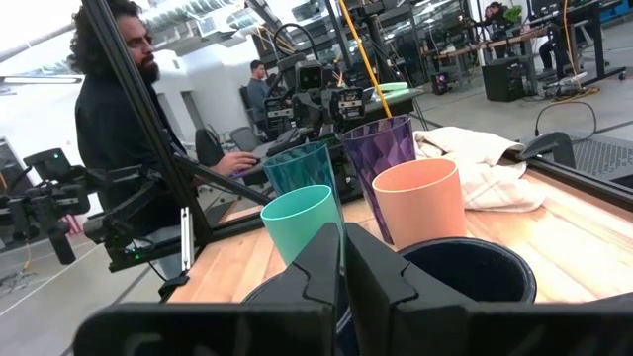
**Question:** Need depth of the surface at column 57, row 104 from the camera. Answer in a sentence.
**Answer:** The surface at column 57, row 104 lies at roughly 163.7 in from the camera.

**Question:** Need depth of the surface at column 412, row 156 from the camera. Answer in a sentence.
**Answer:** The surface at column 412, row 156 lies at roughly 15.7 in from the camera.

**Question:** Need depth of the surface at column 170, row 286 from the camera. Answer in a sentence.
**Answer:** The surface at column 170, row 286 lies at roughly 25.6 in from the camera.

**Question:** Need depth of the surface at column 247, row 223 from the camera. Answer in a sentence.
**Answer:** The surface at column 247, row 223 lies at roughly 32.3 in from the camera.

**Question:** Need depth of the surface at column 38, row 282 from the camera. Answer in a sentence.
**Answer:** The surface at column 38, row 282 lies at roughly 128.8 in from the camera.

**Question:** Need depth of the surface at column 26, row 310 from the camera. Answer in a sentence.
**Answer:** The surface at column 26, row 310 lies at roughly 114.9 in from the camera.

